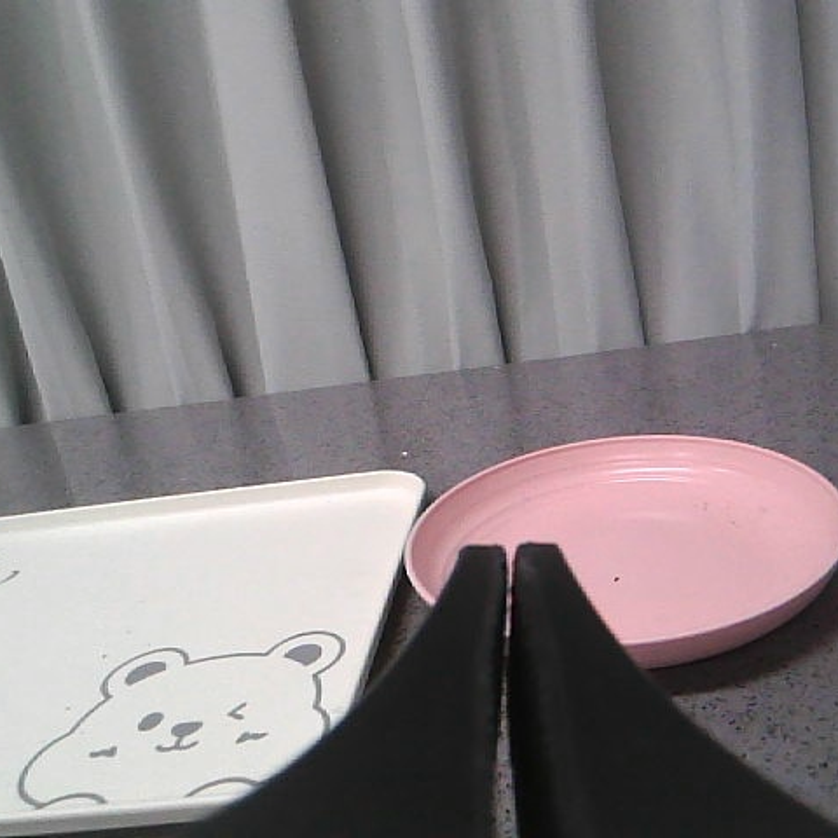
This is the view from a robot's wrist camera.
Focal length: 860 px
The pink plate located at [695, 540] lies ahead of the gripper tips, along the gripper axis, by 26.2 cm.
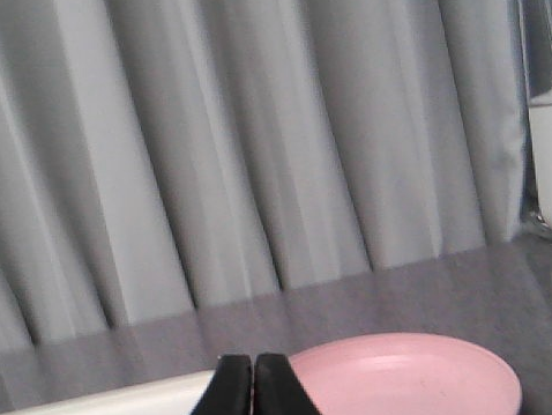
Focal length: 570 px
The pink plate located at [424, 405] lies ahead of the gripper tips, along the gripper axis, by 24.3 cm.
